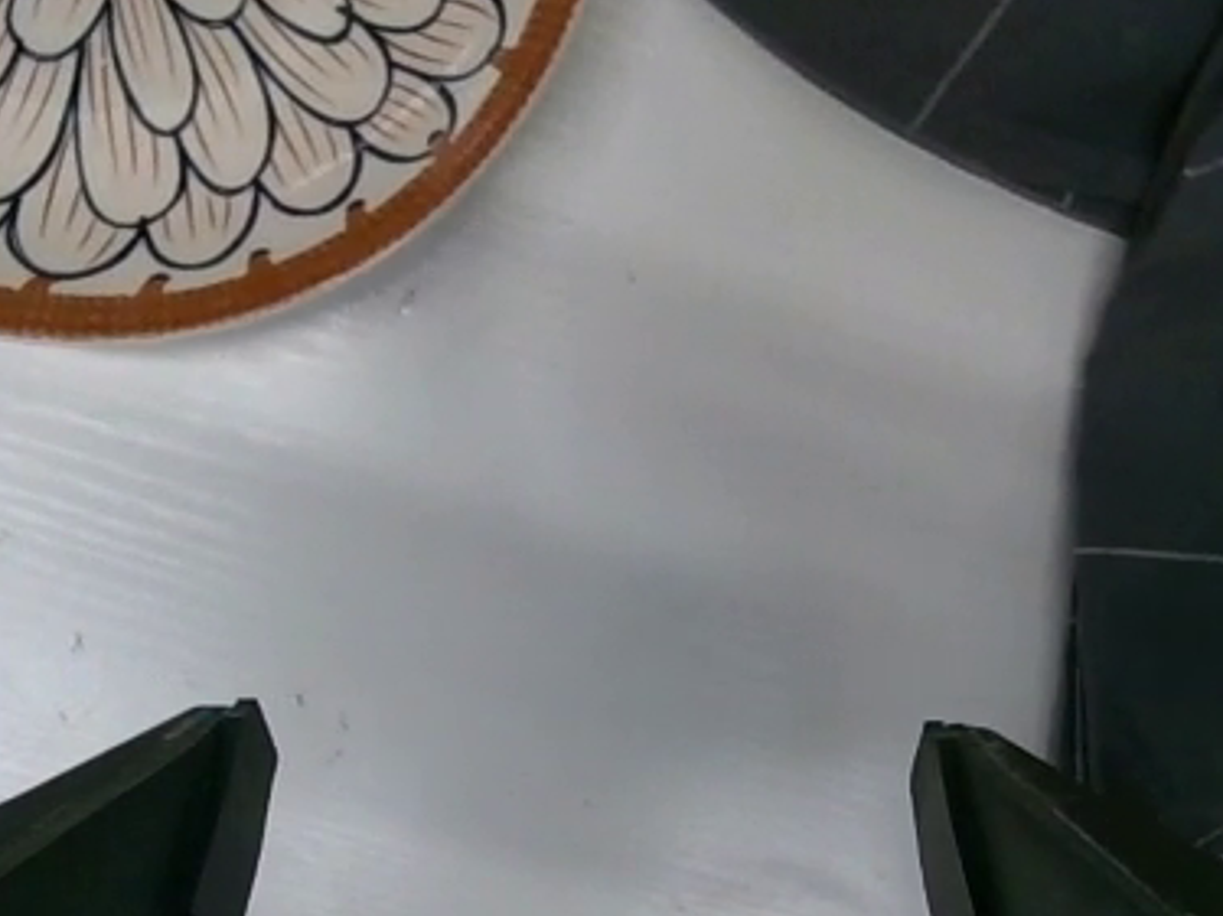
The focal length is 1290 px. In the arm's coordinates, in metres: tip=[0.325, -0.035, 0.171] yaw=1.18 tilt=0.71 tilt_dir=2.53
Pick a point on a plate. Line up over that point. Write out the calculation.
Plate: pixel (30, 70)
Where the gripper would land: (487, 546)
Offset right in the picture ≈ -0.091 m
Offset up in the picture ≈ 0.100 m
Picture right, in the arm's axes = (cos(yaw), sin(yaw)) = (cos(1.18), sin(1.18)) = (0.381, 0.925)
Picture up, in the arm's axes = (-sin(yaw), cos(yaw)) = (-0.925, 0.381)
Move = offset right × picture right + offset up × picture up = -0.091 × (0.381, 0.925) + 0.100 × (-0.925, 0.381) = (-0.127, -0.046) m
Goal = tip + move = (0.325, -0.035) + (-0.127, -0.046) = (0.198, -0.081) m
Distance to move = √((-0.127)² + (-0.046)²) = 0.135 m
Lined up to begin with (within 0.02 m)? 0.135 ≥ 0.02, so no
